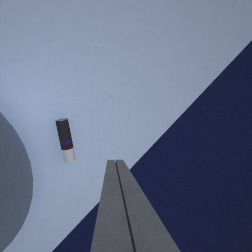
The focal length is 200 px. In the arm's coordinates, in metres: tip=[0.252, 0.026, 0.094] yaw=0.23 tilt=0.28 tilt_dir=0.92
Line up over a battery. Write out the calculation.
Battery: pixel (65, 139)
Going straight down, the gripper lands at: (81, 123)
Error right in the image ~ -0.020 m
Error up in the image ~ -0.016 m
Image right, in the arm's axes = (cos(yaw), sin(yaw)) = (cos(0.23), sin(0.23)) = (0.974, 0.228)
Image up, in the arm's axes = (-sin(yaw), cos(yaw)) = (-0.228, 0.974)
Move = error right * image right + error up * image up = -0.020 * (0.974, 0.228) + (-0.016) * (-0.228, 0.974) = (-0.016, -0.020) m
Goal = tip + move = (0.252, 0.026) + (-0.016, -0.020) = (0.236, 0.006) m
Length of the move = sqrt((-0.016)**2 + (-0.020)**2) = 0.026 m
Lined up before moving (within 0.02 m)? 0.026 >= 0.02, so no
